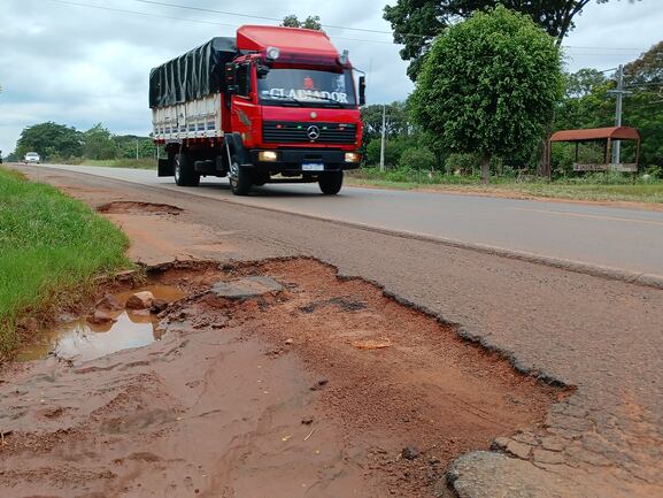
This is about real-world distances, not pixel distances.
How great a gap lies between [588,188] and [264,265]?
16.7 meters

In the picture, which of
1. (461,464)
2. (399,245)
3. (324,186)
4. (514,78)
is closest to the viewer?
(461,464)

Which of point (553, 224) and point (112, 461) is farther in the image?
point (553, 224)

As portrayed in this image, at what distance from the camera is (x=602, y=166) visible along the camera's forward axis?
25.6m

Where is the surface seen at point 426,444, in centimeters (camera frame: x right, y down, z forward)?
(38, 79, 252)

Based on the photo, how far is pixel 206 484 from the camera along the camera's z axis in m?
2.39

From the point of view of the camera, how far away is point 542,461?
2.26 m

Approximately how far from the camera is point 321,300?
4.68m

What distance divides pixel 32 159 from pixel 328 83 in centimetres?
5874

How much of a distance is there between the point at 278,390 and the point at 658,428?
1.71 metres

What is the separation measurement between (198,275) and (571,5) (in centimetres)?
2784

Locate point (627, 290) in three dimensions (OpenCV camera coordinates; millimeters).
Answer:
(2147, 300, 4591)

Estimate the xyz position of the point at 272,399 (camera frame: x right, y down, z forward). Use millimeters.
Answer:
(-292, 748, 3098)

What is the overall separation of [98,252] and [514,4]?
88.5 ft

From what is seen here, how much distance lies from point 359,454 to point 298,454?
0.83 feet

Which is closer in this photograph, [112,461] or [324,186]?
[112,461]

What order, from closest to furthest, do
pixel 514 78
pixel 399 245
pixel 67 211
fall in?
pixel 399 245, pixel 67 211, pixel 514 78

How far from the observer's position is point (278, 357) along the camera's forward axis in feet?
11.9

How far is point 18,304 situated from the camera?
418 cm

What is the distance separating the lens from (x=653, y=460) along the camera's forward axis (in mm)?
2245

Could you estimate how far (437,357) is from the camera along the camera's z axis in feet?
11.3

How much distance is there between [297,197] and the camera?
13.7 metres

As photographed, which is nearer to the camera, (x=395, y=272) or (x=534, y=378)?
(x=534, y=378)
